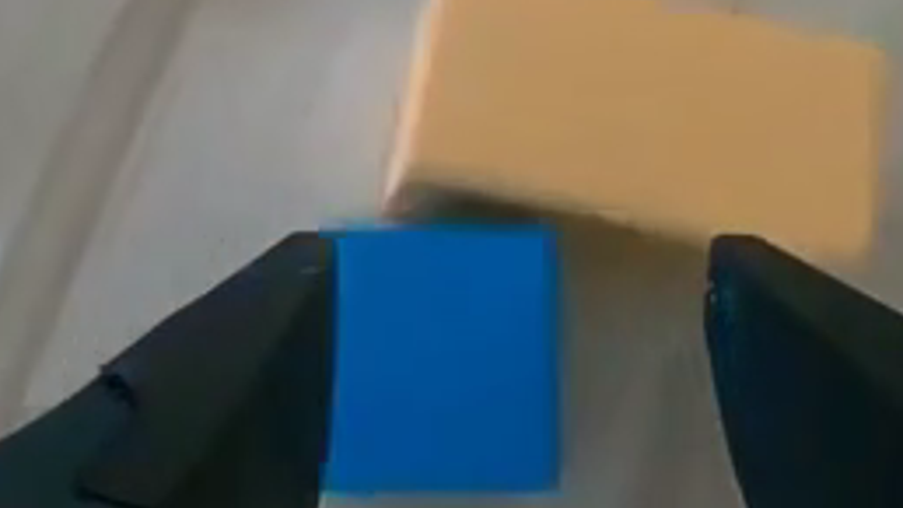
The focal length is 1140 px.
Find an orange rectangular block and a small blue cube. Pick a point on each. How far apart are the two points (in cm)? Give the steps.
Orange rectangular block: at (642, 110), depth ≈ 14.2 cm
Small blue cube: at (439, 355), depth ≈ 13.2 cm
Difference across the image ≈ 3.8 cm
Depth difference = 14.2 − 13.2 = 1.0 cm
Total distance = √(difference across the image² + depth difference²) = √(3.8² + 1.0²) = 3.9 cm
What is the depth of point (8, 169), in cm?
15.8
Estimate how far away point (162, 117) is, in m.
0.16
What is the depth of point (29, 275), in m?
0.15
